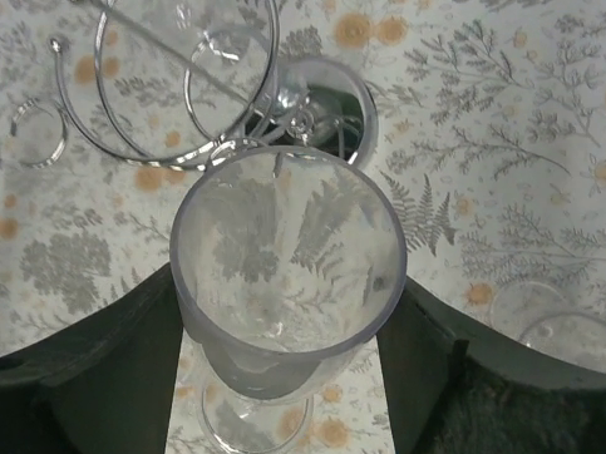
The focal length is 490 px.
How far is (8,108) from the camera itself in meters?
0.674

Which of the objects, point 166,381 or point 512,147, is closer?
point 166,381

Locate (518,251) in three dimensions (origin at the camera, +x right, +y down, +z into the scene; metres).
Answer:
(0.192, 0.022, 0.445)

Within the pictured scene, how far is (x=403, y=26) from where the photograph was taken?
49.0cm

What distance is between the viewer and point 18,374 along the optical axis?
0.224 ft

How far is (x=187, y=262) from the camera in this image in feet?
0.446

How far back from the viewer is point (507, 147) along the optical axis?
0.453 m

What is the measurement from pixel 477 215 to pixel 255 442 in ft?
1.060

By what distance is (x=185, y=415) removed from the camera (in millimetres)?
549

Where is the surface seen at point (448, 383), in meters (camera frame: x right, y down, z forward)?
(0.025, 0.027, 0.086)

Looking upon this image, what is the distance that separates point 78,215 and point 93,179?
0.164 feet

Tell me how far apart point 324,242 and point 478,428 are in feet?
0.292

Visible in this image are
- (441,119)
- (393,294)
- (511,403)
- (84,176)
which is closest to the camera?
(511,403)

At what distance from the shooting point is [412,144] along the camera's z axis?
48.1 cm

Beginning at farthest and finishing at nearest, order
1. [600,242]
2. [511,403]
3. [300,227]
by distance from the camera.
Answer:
[600,242], [300,227], [511,403]

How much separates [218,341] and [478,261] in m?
0.385

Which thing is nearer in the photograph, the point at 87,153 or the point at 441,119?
the point at 441,119

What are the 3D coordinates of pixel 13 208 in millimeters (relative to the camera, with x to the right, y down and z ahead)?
(-401, -25, 658)

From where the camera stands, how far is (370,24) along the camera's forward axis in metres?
0.502

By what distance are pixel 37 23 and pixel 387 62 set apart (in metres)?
0.505

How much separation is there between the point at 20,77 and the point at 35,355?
72.7 cm

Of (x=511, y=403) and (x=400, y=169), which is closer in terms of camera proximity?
(x=511, y=403)

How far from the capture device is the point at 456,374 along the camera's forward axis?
82 mm
